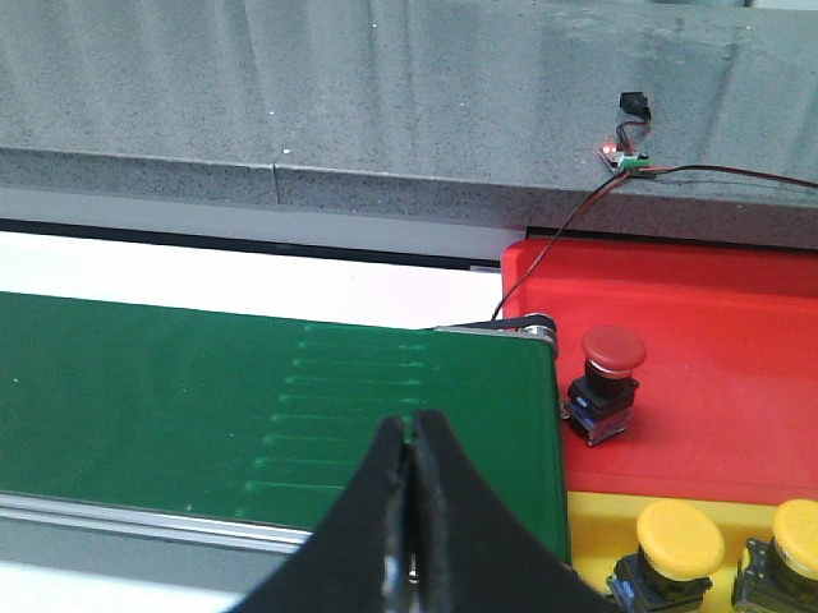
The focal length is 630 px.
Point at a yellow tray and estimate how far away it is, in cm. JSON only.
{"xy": [603, 517], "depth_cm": 34.9}
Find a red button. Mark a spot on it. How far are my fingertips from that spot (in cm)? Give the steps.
Where the fingertips would meet: at (421, 464), depth ~ 11.7 cm
Red button: at (615, 348), depth ~ 38.4 cm
Ahead = object depth - fingertip depth = 38.4 - 11.7 = 26.7 cm
Right of the fingertips ~ 12.5 cm
Down from the fingertips ~ 0.2 cm
Total distance = sqrt(ahead**2 + right**2 + down**2) = sqrt(26.7**2 + 12.5**2 + 0.2**2) = 29.5 cm
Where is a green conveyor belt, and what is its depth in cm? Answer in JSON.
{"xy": [146, 408], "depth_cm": 35.5}
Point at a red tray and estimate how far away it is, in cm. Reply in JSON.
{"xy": [722, 428], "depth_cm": 43.1}
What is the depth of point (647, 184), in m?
0.510
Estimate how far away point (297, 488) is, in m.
0.315
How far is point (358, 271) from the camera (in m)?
0.578
